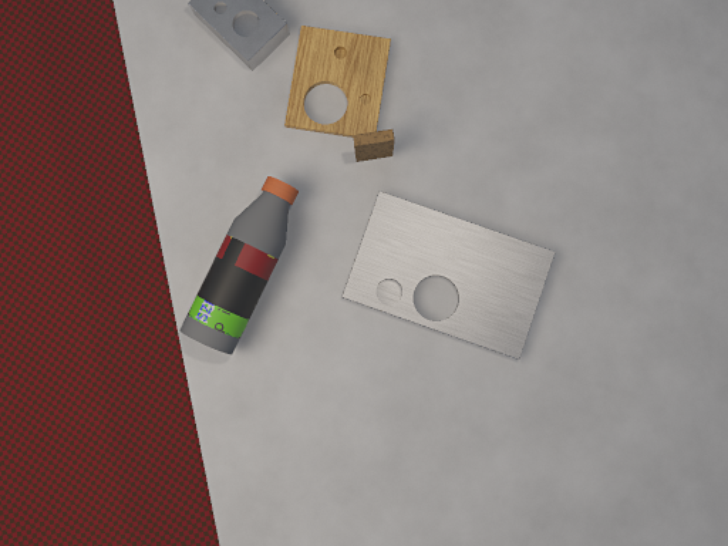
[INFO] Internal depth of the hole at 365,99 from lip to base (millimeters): 4 millimetres
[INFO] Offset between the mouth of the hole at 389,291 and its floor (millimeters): 7 millimetres
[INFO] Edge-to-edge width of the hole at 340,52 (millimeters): 12 millimetres
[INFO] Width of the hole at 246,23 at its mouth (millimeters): 24 millimetres
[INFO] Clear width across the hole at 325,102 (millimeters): 40 millimetres
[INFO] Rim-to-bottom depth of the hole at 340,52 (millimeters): 7 millimetres
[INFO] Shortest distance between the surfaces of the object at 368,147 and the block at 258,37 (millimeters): 119 millimetres
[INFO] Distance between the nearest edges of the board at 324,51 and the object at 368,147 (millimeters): 7 millimetres
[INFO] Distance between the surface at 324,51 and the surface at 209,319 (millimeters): 261 millimetres
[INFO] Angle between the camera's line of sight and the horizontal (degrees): 86 deg
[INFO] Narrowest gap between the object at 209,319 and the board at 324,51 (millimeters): 53 millimetres
